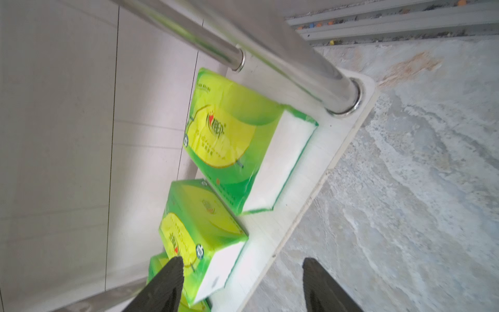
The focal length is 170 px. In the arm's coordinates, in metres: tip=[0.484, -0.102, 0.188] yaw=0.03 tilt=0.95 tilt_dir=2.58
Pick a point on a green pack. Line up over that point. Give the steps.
Green pack: at (247, 137)
Spot straight below the gripper: (351, 213)
Error right in the picture ≈ -0.039 m
Error up in the picture ≈ 0.073 m
Picture right, in the arm's axes = (cos(yaw), sin(yaw)) = (cos(0.03), sin(0.03)) = (1.000, 0.030)
Picture up, in the arm's axes = (-sin(yaw), cos(yaw)) = (-0.030, 1.000)
Move = error right × picture right + error up × picture up = -0.039 × (1.000, 0.030) + 0.073 × (-0.030, 1.000) = (-0.041, 0.072) m
Target = tip + move = (0.484, -0.102) + (-0.041, 0.072) = (0.443, -0.030) m
Length of the move = √((-0.041)² + 0.072²) = 0.083 m
Lined up already (within 0.02 m)? 0.083 ≥ 0.02, so no
